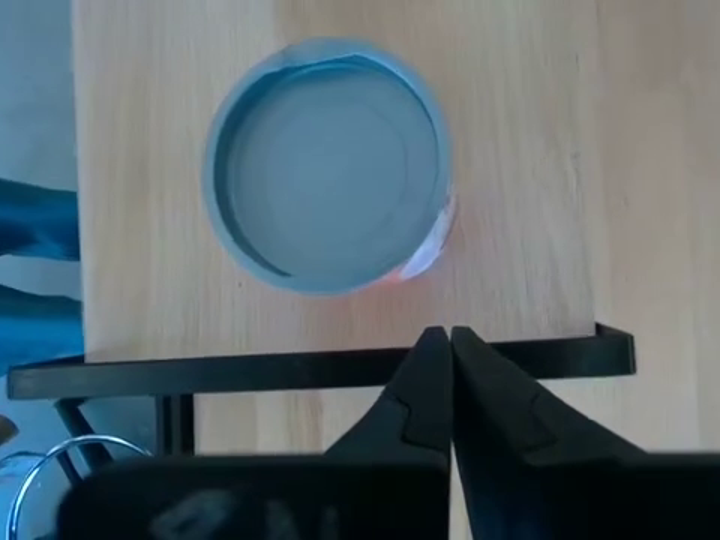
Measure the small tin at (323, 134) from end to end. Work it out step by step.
Actual span ≈ 6.2 cm
Edges: (316, 39), (336, 293)
Span in the image = √((336 - 316)² + (293 - 39)²) = 255 px
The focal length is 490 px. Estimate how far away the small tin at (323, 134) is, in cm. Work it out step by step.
Depth = focal length · actual span / span in the image = 490 · 6.2 / 255 = 11.9 cm
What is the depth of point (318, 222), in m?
0.124
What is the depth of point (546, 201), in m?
0.165
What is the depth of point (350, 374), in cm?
14.3
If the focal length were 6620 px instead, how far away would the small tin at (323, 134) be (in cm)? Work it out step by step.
Depth = focal length · actual span / span in the image = 6620 · 6.2 / 255 = 161.0 cm
